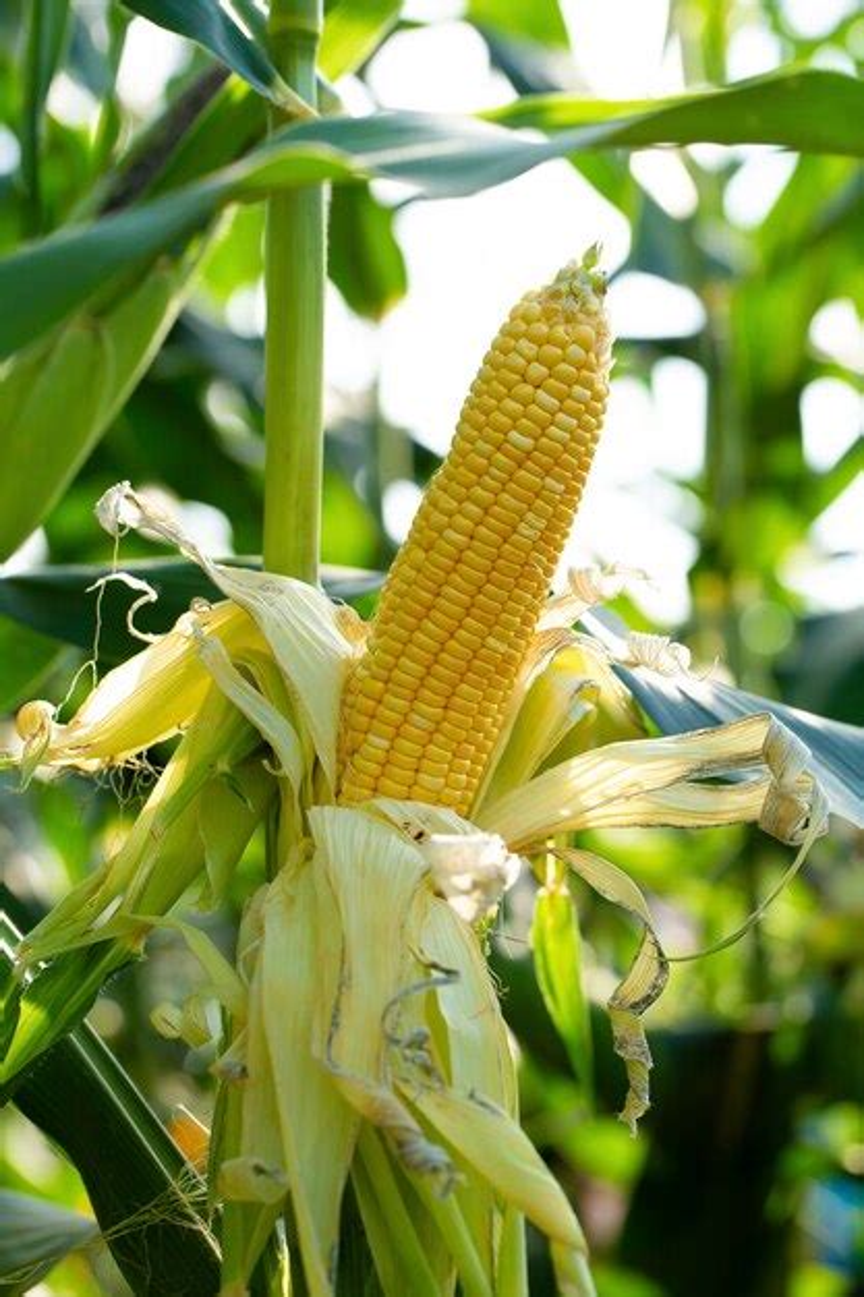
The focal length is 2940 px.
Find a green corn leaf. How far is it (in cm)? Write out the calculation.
Pixel: (564, 976)
Endpoints: (548, 885), (589, 1103)
Apparent size = √((589 − 548)² + (1103 − 885)²) = 222 px
Real size ≈ 7.0 cm
Distance from the camera = focal length × real size ÷ apparent size = 2940 × 7.0 ÷ 222 = 92.7 cm
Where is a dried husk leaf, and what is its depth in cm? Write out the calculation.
Pixel: (651, 773)
Endpoints: (477, 819), (804, 748)
Apparent size = √((804 − 477)² + (819 − 748)²) = 335 px
Real size ≈ 9.0 cm
Distance from the camera = focal length × real size ÷ apparent size = 2940 × 9.0 ÷ 335 = 79.0 cm
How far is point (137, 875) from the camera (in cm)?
76.6
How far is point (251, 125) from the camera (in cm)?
99.5
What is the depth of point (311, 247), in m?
0.82
